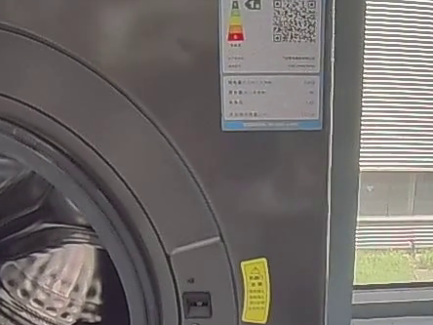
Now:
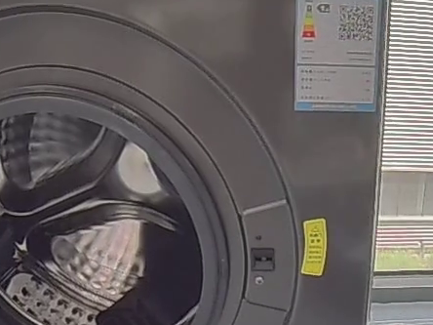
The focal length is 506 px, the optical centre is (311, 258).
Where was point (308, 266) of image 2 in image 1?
[250, 313]
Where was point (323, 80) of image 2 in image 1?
[255, 92]
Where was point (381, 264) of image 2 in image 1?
[365, 274]
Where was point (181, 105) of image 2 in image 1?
[92, 128]
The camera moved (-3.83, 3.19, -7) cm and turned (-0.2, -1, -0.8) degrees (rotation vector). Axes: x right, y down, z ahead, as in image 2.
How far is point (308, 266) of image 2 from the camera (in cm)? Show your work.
Same point in image 1: (250, 313)
Lens distortion: small
With the camera's turn undone = (250, 313) rotated by (0.2, 1, 0.8) degrees = (258, 310)
Shift in x = 258 - 308 = -50 px
Pixels from centre = 258 - 311 = -53 px
Depth = (focal length · move right - pixels from centre · move ahead) / shift = (506 · (-3.83) - (-53) · (-7)) / (-50) = (-1937.98 - 371) / (-50) = -2308.98 / (-50) = 46.2 cm
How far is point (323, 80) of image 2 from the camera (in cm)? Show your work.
Same point in image 1: (255, 92)
Lens distortion: too large to triangulate
Depth ≈ 39.1 cm
